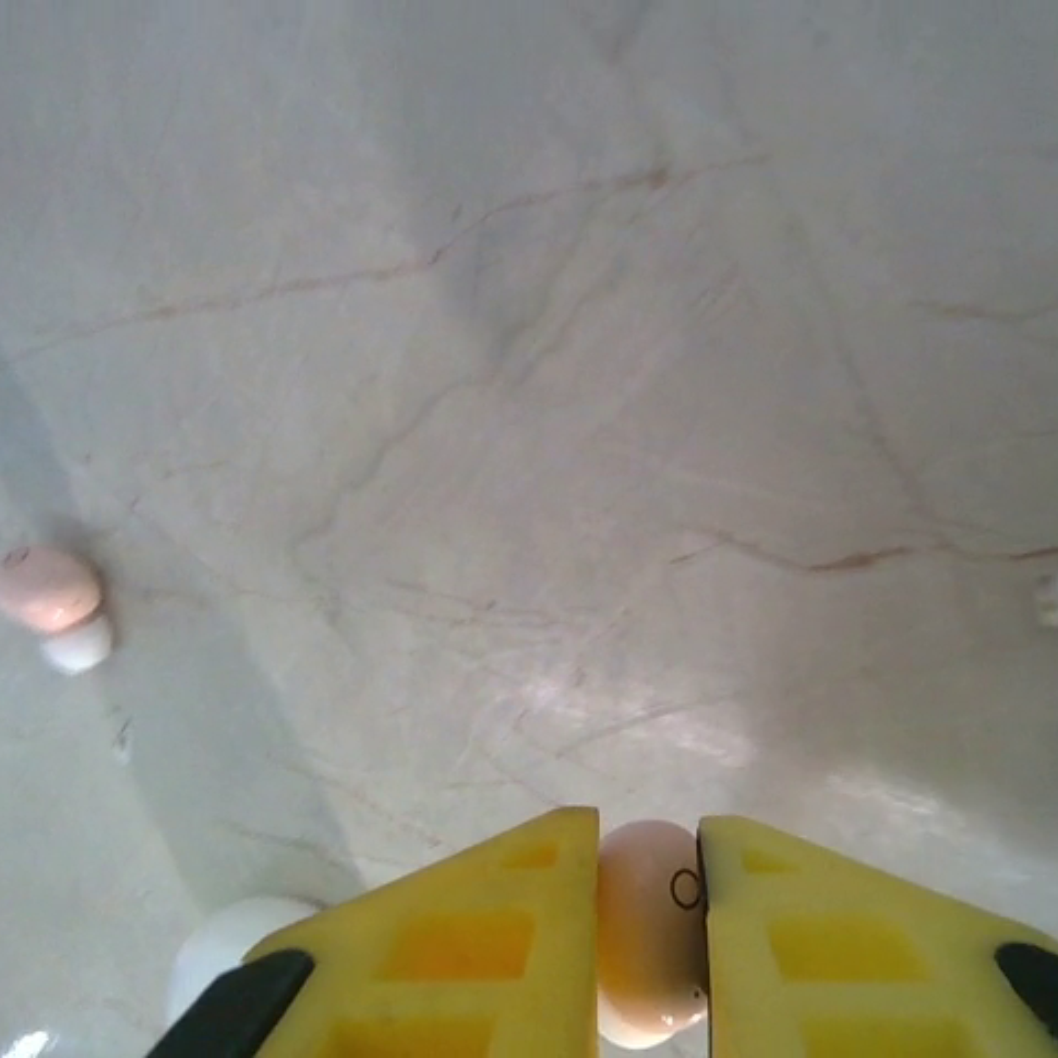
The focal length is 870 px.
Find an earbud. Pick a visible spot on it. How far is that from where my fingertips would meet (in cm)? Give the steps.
Where the fingertips would meet: pixel (651, 858), depth ≈ 9.3 cm
Earbud: pixel (42, 589), depth ≈ 16.4 cm
Ahead = object depth − fingertip depth = 16.4 − 9.3 = 7.1 cm
Right of the fingertips ≈ -11.5 cm
Down from the fingertips ≈ -2.4 cm
Distance = √(ahead² + right² + down²) = √(7.1² + (-11.5)² + (-2.4)²) = 13.7 cm
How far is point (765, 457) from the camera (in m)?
0.11
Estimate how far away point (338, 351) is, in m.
0.14
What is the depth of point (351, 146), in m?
0.13
